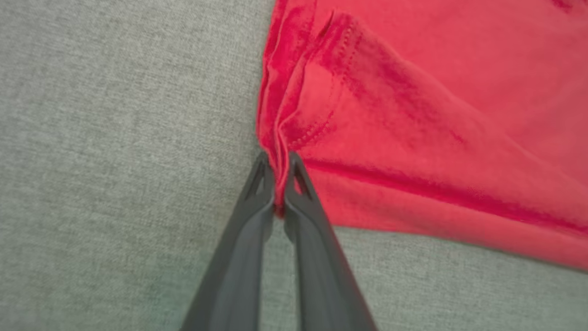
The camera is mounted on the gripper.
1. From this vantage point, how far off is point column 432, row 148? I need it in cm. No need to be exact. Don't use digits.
Fourteen centimetres
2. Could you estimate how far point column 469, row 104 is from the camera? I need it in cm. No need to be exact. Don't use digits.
Sixteen centimetres
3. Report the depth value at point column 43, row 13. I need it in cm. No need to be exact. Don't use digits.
Nine centimetres
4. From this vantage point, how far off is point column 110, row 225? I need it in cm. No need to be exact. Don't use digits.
Ten centimetres
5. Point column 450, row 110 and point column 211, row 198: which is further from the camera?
Point column 450, row 110
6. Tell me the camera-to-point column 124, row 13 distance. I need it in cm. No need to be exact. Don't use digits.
Ten centimetres
